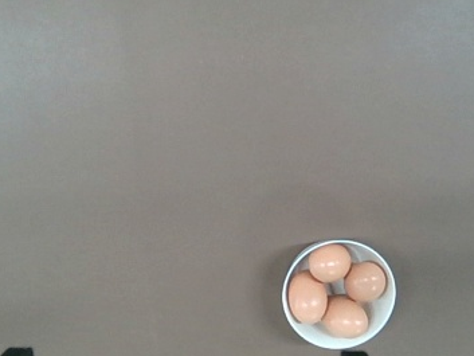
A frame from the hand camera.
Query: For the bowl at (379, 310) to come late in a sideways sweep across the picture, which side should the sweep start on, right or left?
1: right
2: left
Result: 2
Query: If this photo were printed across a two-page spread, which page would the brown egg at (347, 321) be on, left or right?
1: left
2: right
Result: 2
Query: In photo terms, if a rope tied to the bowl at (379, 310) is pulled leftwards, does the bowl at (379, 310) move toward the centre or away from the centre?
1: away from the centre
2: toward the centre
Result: 2
